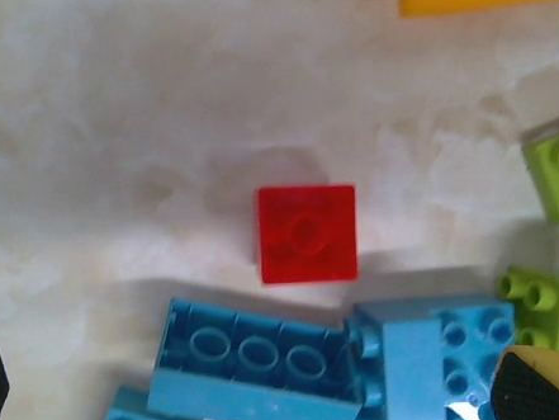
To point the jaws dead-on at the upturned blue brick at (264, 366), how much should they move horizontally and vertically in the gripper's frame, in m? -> right: 0.006 m; down: 0.051 m
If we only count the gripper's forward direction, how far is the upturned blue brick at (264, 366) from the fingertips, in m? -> about 0.050 m
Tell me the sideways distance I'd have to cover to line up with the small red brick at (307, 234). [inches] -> right: 0.8 in
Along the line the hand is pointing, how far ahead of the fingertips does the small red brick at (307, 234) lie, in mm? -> about 71 mm
